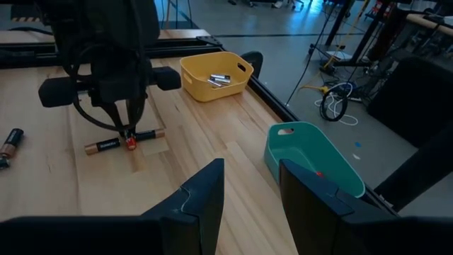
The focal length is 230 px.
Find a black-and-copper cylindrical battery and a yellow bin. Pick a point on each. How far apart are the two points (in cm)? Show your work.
Black-and-copper cylindrical battery: at (15, 137), depth ≈ 33.0 cm
Yellow bin: at (222, 63), depth ≈ 57.0 cm
Offset in the image plane ≈ 34.3 cm
Depth offset = 57.0 − 33.0 = 24.0 cm
Distance = √(offset in the image plane² + depth offset²) = √(34.3² + 24.0²) = 41.9 cm
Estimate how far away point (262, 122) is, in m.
0.485
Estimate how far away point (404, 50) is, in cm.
218.6
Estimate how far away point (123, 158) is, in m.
0.354
